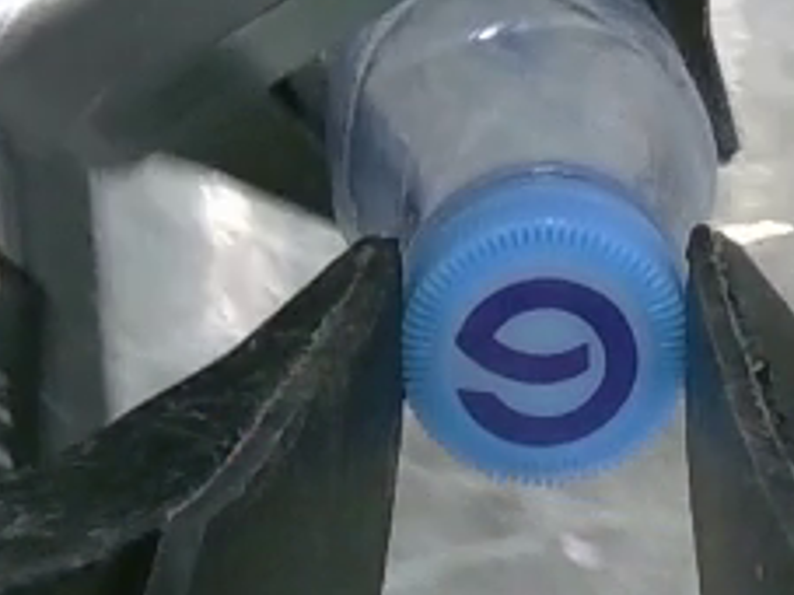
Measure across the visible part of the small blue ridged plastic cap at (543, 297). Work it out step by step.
Real size ≈ 3.2 cm
Edges: (543, 173), (543, 481)
Apparent size = 481 − 173 = 308 px
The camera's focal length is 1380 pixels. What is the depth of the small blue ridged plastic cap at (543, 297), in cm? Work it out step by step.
Distance = focal length × real size / apparent size = 1380 × 3.2 / 308 = 14.3 cm
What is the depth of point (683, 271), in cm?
14.4
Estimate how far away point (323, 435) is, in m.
0.104
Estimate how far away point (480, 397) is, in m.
0.140
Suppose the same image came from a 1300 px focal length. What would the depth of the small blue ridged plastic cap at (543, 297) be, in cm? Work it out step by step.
Distance = focal length × real size / apparent size = 1300 × 3.2 / 308 = 13.5 cm
